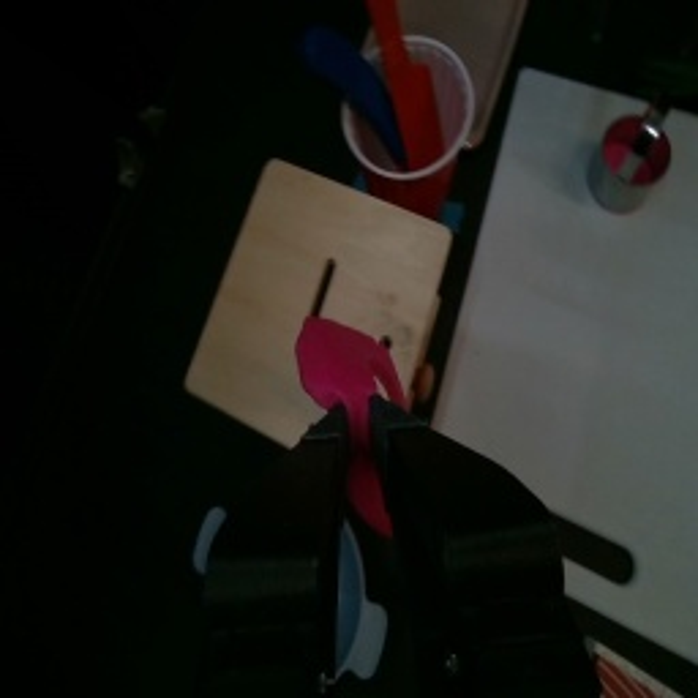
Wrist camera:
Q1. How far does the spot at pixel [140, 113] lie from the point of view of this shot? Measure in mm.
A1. 558 mm

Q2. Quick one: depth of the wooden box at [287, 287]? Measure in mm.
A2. 317 mm

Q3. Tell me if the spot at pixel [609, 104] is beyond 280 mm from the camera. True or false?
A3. true

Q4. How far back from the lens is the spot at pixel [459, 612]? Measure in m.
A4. 0.071 m

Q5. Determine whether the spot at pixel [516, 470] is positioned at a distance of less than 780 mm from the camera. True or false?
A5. true

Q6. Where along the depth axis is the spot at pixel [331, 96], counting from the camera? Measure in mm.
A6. 514 mm

